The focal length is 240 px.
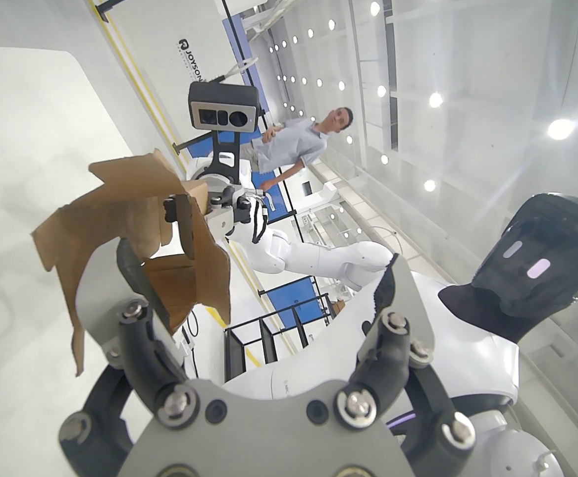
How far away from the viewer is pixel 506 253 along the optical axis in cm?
44.3

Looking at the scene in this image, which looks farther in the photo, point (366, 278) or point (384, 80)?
point (384, 80)

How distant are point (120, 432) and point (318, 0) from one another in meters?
7.04

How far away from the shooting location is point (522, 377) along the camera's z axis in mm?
3226

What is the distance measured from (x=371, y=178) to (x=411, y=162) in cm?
125.3

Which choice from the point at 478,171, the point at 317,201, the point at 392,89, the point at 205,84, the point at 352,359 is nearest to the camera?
the point at 205,84

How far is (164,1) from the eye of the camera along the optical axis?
6.711 ft

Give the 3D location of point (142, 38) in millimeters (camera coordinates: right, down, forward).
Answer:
(-1440, -1995, 2163)

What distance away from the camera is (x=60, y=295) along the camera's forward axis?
0.900ft

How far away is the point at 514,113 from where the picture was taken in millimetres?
2742

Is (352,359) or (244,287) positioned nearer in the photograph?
(352,359)

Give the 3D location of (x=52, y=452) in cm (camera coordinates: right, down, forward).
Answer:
(-24.3, 22.2, 19.2)

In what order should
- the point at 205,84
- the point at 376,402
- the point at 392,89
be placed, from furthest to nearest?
the point at 392,89 > the point at 205,84 > the point at 376,402

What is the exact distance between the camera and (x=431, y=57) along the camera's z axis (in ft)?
11.16

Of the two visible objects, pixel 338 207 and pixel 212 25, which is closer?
pixel 212 25

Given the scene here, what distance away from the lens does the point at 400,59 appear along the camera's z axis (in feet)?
12.77

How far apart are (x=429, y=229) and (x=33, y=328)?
17.984ft

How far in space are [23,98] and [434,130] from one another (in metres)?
4.73

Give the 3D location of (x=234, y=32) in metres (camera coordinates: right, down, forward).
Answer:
(-0.551, -2.110, 2.350)

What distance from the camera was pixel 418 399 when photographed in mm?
74

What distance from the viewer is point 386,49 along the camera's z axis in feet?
13.24

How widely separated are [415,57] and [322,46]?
2.72m

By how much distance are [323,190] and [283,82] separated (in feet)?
10.52
